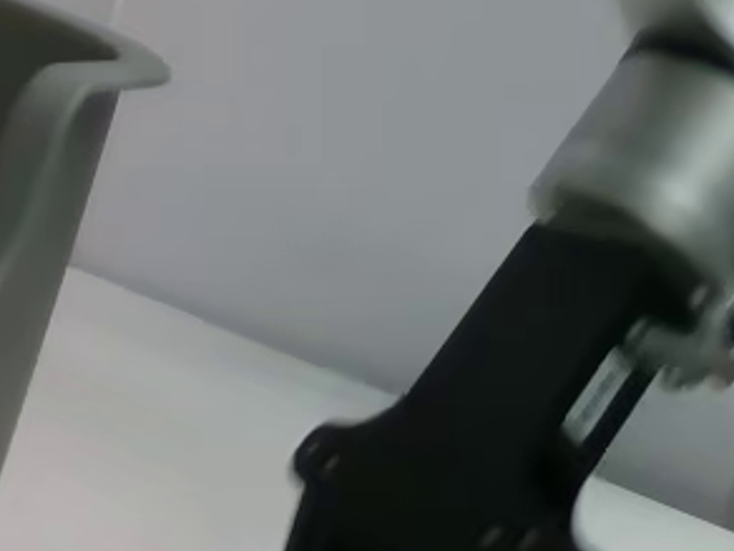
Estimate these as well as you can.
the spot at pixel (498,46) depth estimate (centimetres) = 81.0
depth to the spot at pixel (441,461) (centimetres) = 32.5
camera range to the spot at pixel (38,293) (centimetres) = 30.0
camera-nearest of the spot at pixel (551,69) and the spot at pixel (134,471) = spot at pixel (134,471)
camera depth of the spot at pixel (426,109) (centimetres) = 82.6
